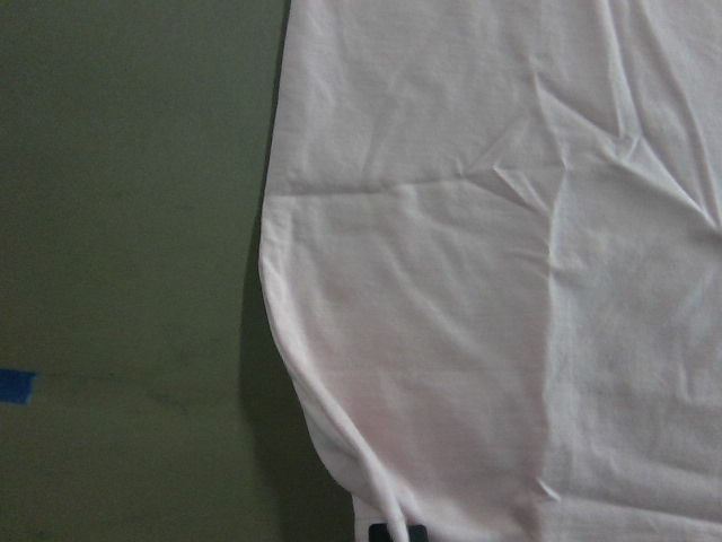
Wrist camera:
How far back from the lens is the surface at (262,97), in cm? Number only. Answer: 18.1
Distance of the surface at (660,164) from camera < 10 cm? (yes/no) Answer: no
how far away is the surface at (582,276) from the surface at (238,465)
[cm] Number only. Answer: 13.7
Where along the depth axis is the surface at (662,326), counting from the camera, in cm? Number only. Answer: 19.5
How far from the camera would you say the surface at (607,314) is, in cm? Number only. Answer: 19.2
Check which of the surface at (238,465) and the surface at (589,98) is farther from the camera. Answer: surface at (589,98)
what depth is the surface at (582,276) at
[cm] Number only. Answer: 19.2
